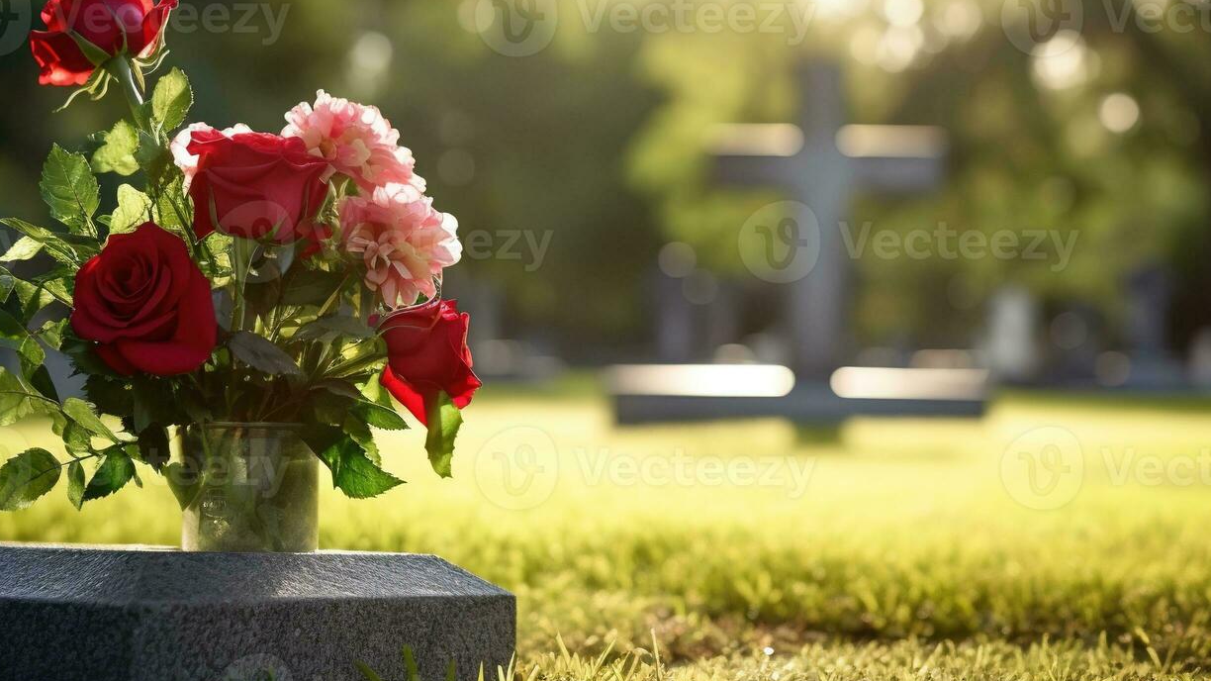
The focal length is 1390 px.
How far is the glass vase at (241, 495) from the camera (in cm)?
301.8
